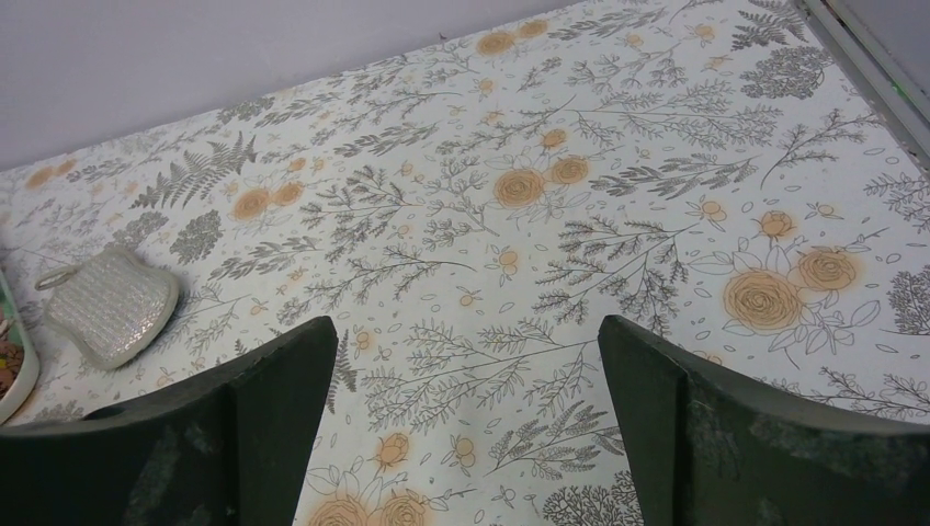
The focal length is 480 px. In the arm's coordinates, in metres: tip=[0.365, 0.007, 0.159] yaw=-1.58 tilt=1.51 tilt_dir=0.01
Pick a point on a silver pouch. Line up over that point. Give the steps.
Silver pouch: at (111, 304)
Going straight down, the gripper lands at: (544, 451)
Gap right in the picture ~ -0.356 m
Gap up in the picture ~ 0.141 m
Picture right, in the arm's axes = (cos(yaw), sin(yaw)) = (cos(-1.58), sin(-1.58)) = (-0.009, -1.000)
Picture up, in the arm's axes = (-sin(yaw), cos(yaw)) = (1.000, -0.009)
Move = gap right * picture right + gap up * picture up = -0.356 * (-0.009, -1.000) + 0.141 * (1.000, -0.009) = (0.144, 0.355) m
Target = tip + move = (0.365, 0.007) + (0.144, 0.355) = (0.509, 0.362) m
Distance to move = sqrt(0.144**2 + 0.355**2) = 0.383 m
Lined up before moving (within 0.02 m)? 0.383 >= 0.02, so no
